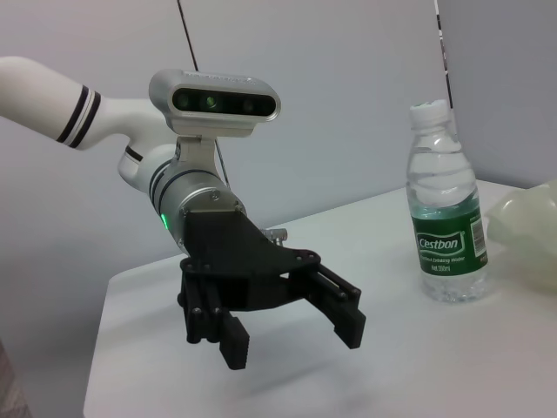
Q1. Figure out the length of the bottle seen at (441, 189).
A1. roughly 17.7 cm

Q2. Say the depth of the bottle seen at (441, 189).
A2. roughly 45.0 cm

